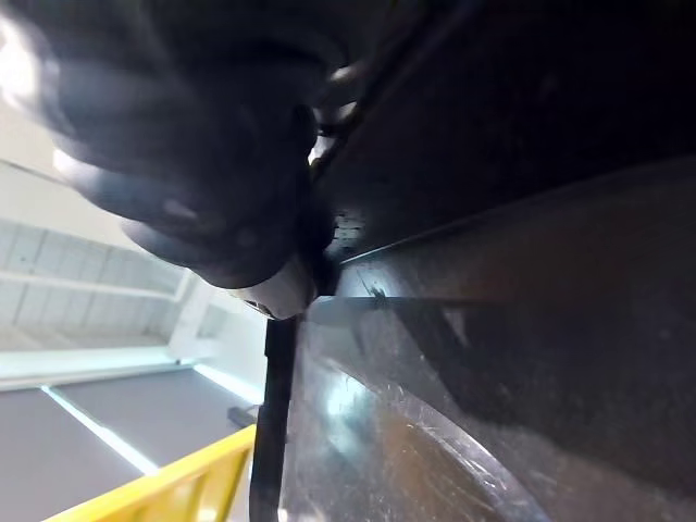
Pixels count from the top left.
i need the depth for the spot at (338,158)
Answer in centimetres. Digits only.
7

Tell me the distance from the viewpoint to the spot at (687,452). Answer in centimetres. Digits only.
6

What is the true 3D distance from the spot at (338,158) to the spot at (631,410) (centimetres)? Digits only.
8

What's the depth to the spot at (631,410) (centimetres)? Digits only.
7

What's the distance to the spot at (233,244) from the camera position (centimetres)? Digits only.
7

